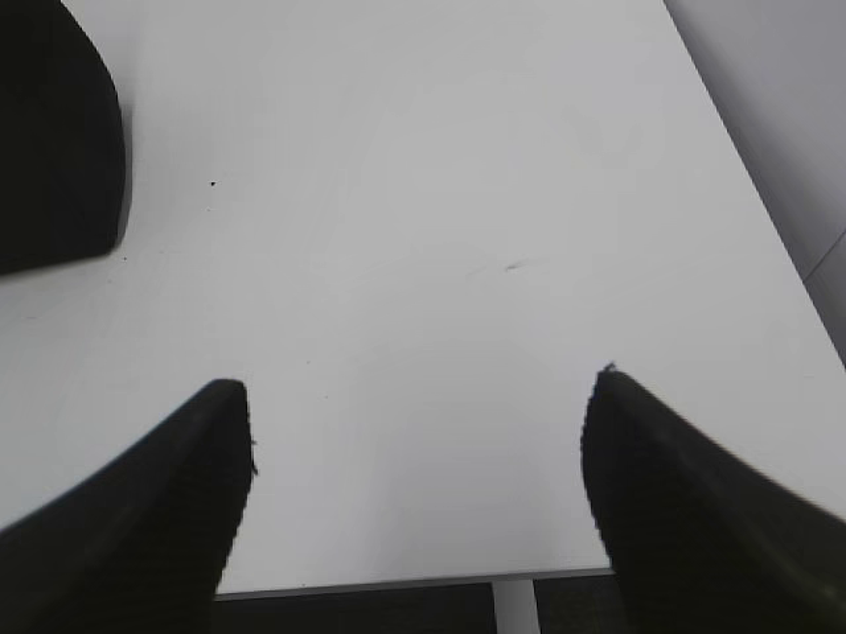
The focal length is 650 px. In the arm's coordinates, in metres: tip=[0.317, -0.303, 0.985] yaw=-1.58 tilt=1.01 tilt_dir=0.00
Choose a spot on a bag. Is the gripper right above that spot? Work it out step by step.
Bag: pixel (60, 147)
Where the gripper would land: (422, 606)
Error right in the image ≈ -0.195 m
Error up in the image ≈ 0.224 m
Image right, in the arm's axes = (cos(yaw), sin(yaw)) = (cos(-1.58), sin(-1.58)) = (-0.009, -1.000)
Image up, in the arm's axes = (-sin(yaw), cos(yaw)) = (1.000, -0.009)
Move = error right × image right + error up × image up = -0.195 × (-0.009, -1.000) + 0.224 × (1.000, -0.009) = (0.226, 0.193) m
Goal = tip + move = (0.317, -0.303) + (0.226, 0.193) = (0.543, -0.110) m
Length of the move = √(0.226² + 0.193²) = 0.297 m
Lined up (within 0.02 m)? 0.297 ≥ 0.02, so no
